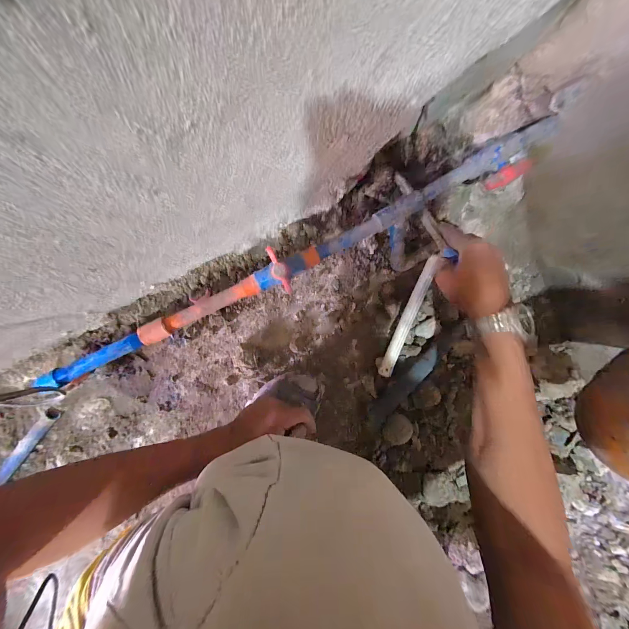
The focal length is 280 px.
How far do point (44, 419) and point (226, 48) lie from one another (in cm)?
58.4

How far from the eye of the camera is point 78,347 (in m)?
0.45

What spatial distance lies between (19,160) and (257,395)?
402 millimetres

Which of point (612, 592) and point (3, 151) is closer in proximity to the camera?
point (3, 151)

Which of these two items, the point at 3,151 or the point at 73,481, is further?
the point at 73,481

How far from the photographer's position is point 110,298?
37.6 centimetres

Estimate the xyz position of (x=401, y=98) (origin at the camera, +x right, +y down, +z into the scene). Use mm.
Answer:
(84, -210, 269)

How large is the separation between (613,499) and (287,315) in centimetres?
73.7

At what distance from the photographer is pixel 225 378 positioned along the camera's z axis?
484 mm

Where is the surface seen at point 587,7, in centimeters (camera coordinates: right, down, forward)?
(30.0, -33.7, 30.5)

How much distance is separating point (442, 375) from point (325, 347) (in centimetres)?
21.6

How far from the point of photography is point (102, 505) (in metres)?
0.28

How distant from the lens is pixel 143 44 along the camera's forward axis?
0.11 metres

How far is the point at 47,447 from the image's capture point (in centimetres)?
45.5

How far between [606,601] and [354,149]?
3.096 ft

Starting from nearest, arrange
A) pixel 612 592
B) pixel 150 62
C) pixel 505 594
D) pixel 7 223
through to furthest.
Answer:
pixel 150 62 < pixel 7 223 < pixel 505 594 < pixel 612 592

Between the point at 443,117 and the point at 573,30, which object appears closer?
the point at 573,30

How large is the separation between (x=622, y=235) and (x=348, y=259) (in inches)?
15.04

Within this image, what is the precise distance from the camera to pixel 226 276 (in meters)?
0.45

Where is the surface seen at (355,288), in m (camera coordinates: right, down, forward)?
(0.073, -0.047, 0.498)

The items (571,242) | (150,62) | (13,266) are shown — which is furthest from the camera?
(571,242)

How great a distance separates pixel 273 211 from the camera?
383 mm

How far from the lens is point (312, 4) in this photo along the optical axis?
0.14 metres
